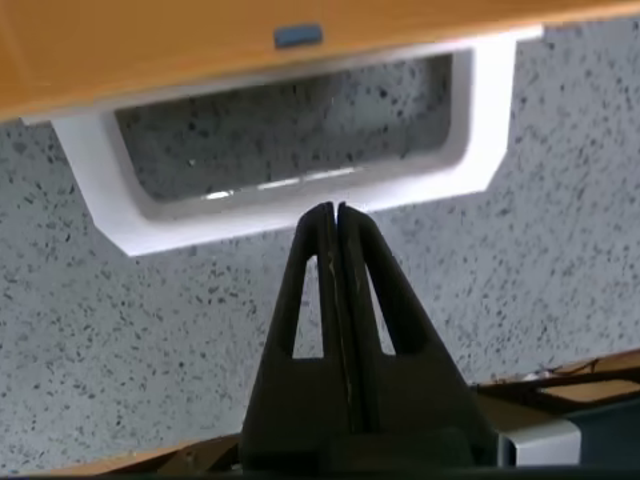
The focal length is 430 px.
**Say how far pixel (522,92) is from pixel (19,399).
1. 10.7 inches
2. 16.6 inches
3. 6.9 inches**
1

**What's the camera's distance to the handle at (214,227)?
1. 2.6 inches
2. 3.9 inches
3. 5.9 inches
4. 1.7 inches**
3

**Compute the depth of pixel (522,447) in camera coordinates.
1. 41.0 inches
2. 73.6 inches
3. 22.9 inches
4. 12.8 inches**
4

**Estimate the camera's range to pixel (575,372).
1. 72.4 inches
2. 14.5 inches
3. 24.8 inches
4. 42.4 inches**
2

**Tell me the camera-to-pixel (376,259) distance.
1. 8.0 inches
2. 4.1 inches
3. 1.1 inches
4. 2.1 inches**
2

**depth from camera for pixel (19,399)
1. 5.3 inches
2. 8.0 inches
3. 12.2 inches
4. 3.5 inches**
2

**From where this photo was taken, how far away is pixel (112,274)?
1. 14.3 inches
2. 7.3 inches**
2

